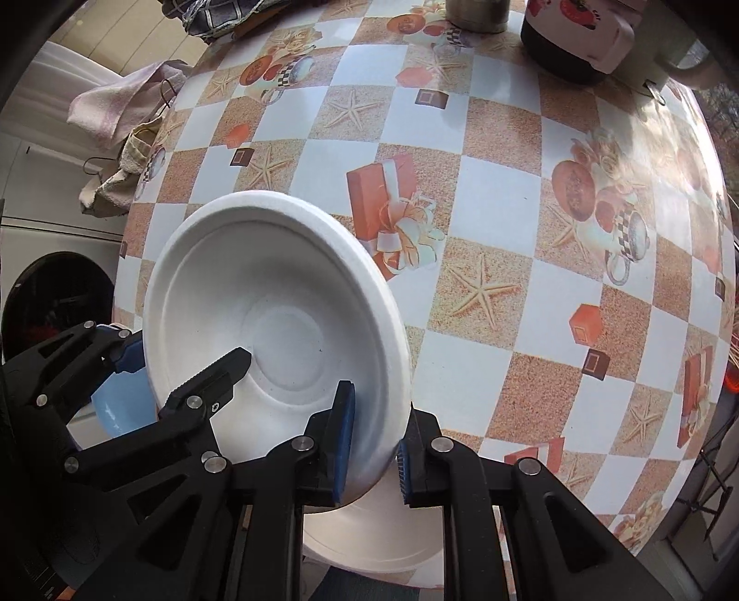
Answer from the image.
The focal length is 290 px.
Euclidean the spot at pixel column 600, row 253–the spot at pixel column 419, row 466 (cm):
20.4
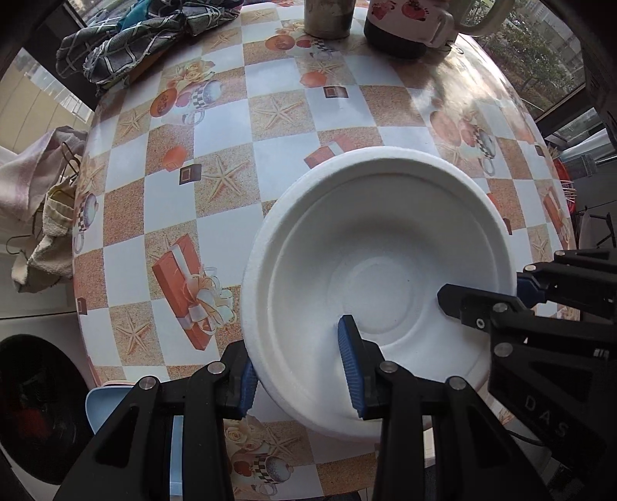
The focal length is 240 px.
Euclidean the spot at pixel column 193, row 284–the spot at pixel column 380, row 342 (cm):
16.2
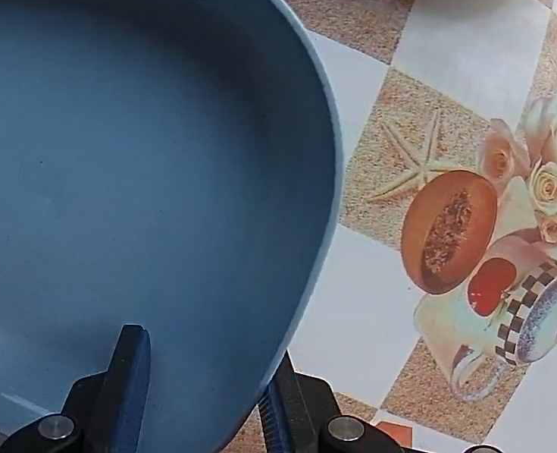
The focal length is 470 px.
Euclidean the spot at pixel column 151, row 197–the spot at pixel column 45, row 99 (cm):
4.1
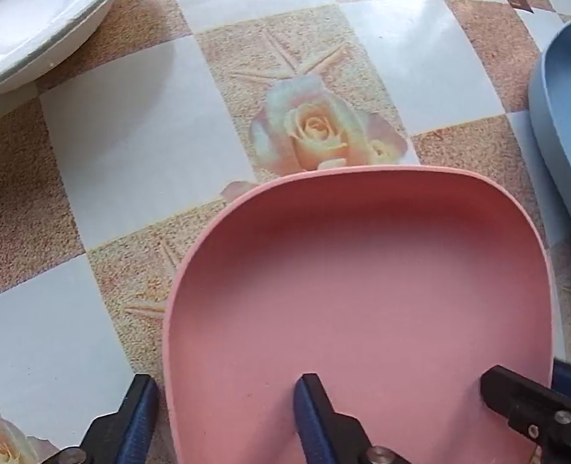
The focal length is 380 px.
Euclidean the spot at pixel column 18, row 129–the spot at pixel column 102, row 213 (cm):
4.9
